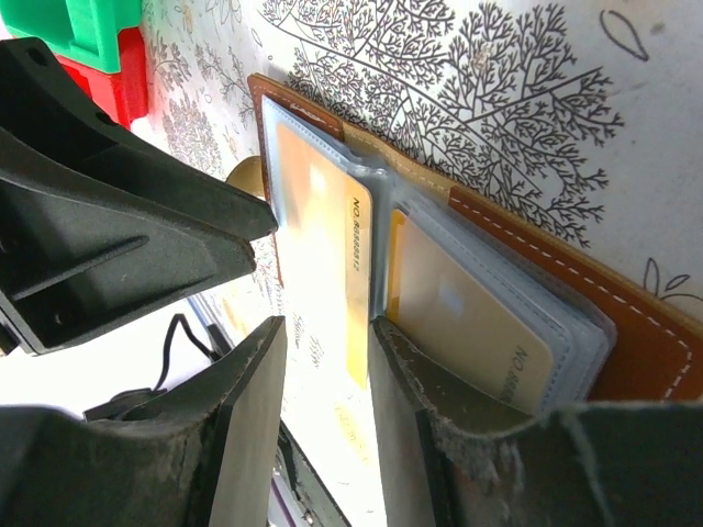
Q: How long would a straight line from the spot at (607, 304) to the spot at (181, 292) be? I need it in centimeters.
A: 12.6 centimeters.
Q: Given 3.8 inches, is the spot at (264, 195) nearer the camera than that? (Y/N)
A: N.
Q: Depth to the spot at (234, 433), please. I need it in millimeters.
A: 71 millimeters.
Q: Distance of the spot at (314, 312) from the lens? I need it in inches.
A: 7.6 inches.
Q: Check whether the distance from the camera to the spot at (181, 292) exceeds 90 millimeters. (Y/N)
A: Y.
